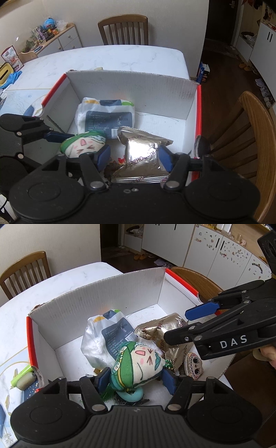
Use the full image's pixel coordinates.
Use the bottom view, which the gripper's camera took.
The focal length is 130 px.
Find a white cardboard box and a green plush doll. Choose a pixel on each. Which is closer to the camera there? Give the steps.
White cardboard box: at (97, 296), depth ~ 21.0 cm
Green plush doll: at (138, 363), depth ~ 13.3 cm
Depths: 13.3 < 21.0
Closer: green plush doll
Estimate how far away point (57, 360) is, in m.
0.220
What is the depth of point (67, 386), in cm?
8.3
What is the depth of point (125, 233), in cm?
215.2
